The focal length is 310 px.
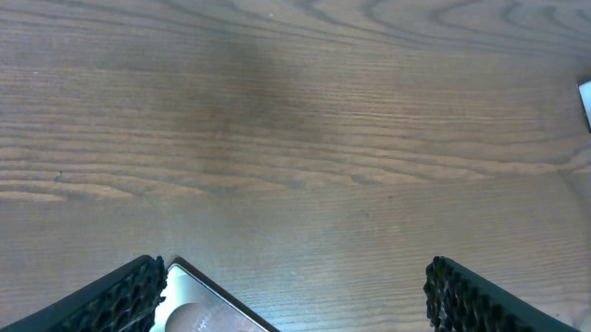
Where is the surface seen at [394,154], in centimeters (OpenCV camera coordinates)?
(12.5, -1.4, 38.3)

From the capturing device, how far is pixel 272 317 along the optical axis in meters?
0.311

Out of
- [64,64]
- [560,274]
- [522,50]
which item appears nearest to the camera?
[64,64]

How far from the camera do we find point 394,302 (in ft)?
1.121

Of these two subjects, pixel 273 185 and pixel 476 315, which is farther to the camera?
pixel 273 185

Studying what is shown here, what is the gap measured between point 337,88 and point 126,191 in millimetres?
268

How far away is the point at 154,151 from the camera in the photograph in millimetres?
321

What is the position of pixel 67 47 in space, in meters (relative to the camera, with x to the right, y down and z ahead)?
(-0.245, -0.128, 0.325)

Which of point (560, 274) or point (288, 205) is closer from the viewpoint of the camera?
point (288, 205)

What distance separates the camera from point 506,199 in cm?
40.5

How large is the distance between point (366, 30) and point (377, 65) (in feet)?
0.178

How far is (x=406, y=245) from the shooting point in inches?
14.16

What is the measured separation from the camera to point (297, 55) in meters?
0.383

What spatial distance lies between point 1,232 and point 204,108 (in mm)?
219

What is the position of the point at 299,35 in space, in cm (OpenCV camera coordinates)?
(0.5, -16.8, 39.0)

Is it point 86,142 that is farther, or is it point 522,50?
point 522,50

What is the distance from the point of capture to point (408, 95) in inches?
16.02

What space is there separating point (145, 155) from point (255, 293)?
183 millimetres

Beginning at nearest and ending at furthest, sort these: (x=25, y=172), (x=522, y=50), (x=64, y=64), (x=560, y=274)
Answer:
(x=25, y=172)
(x=64, y=64)
(x=560, y=274)
(x=522, y=50)

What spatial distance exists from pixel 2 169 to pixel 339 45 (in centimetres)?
39.1

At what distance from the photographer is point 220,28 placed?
0.369 meters

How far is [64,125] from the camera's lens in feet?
1.009

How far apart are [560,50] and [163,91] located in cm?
61.1
